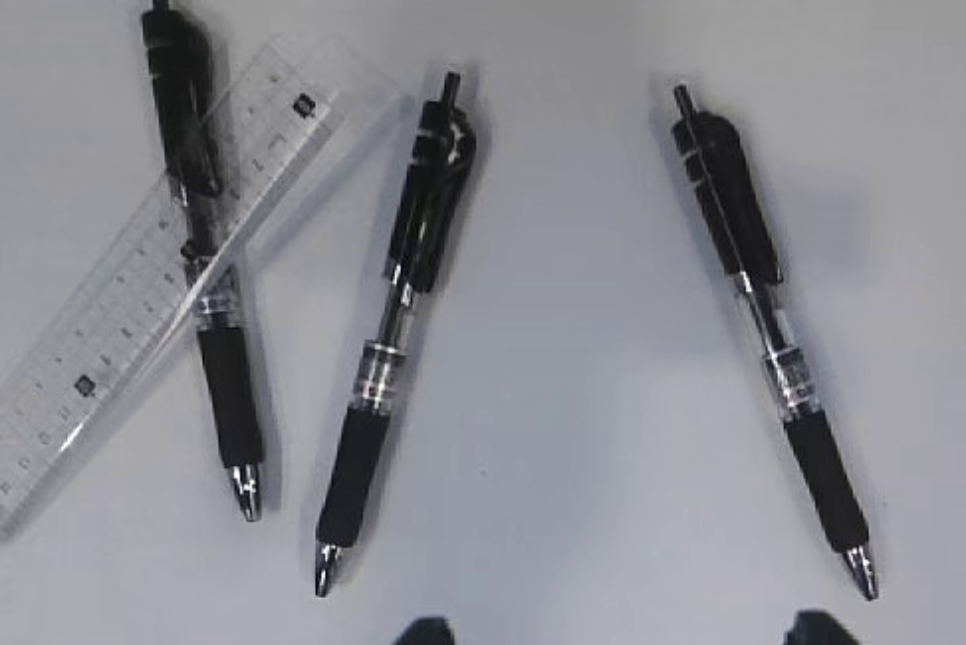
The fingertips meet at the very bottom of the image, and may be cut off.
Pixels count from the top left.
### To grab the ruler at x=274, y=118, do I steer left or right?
left

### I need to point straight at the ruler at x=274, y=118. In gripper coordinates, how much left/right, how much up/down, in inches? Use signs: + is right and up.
(-3.3, 1.7)

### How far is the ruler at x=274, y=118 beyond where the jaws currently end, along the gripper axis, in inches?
6.7

